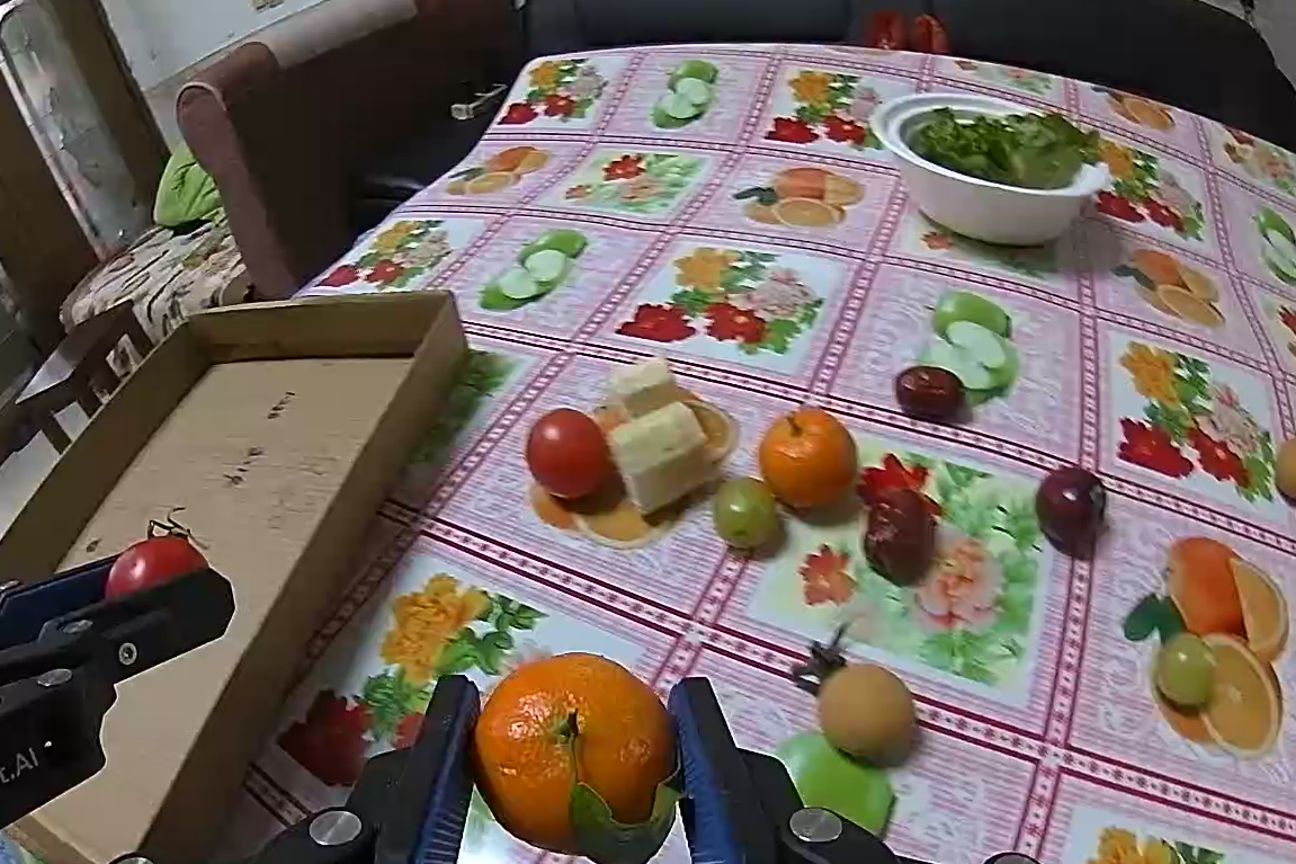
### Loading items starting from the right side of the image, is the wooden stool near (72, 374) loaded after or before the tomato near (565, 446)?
After.

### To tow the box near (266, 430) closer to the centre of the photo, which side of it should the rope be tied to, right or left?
Right.

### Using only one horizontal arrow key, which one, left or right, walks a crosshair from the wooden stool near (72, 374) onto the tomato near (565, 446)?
Right.

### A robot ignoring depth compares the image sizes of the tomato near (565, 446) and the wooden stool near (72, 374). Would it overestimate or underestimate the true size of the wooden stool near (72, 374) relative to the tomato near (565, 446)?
Underestimate.

